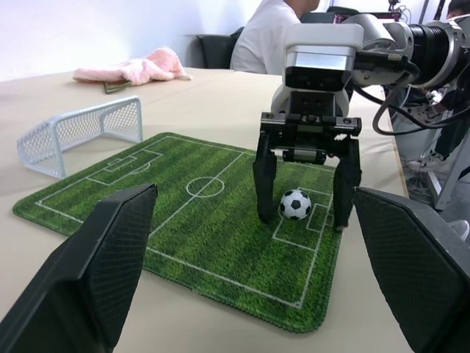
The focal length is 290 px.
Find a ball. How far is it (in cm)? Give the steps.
Location: (296, 204)
Opposite edges: (280, 204), (311, 204)
Apparent size = 311 - 280 = 31 px
Real size ≈ 2.3 cm
Depth = focal length · real size / apparent size = 290 · 2.3 / 31 = 21.5 cm
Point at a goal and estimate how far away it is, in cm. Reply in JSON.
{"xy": [118, 118], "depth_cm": 37.6}
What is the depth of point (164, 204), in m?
0.230
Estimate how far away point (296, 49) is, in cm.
19.2
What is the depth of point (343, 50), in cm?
18.6
